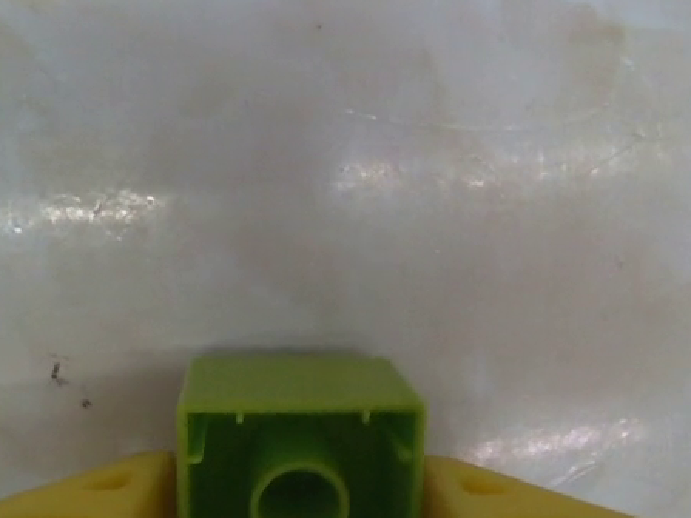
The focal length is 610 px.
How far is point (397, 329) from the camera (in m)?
0.100
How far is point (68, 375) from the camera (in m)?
0.097
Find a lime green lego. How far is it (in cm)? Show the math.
Position in the image: (303, 446)
Endpoints: (179, 490), (420, 490)
Apparent span = 420 - 179 = 241 px
Actual span ≈ 3.2 cm
Depth = focal length × actual span / apparent span = 610 × 3.2 / 241 = 8.1 cm
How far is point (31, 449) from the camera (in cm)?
9.8
